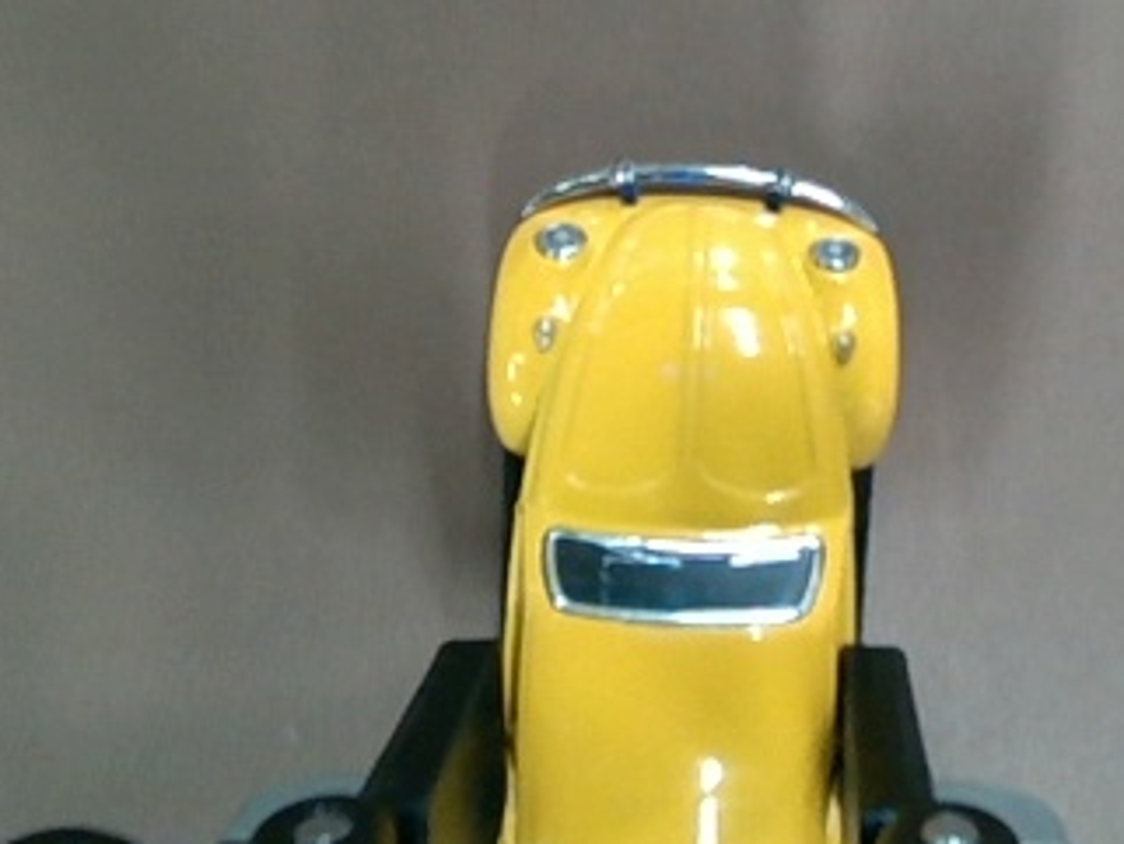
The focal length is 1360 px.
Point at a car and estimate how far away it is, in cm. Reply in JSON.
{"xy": [684, 576], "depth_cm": 14.2}
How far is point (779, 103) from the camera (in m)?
0.164
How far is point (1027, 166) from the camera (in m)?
0.167
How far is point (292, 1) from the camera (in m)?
0.160
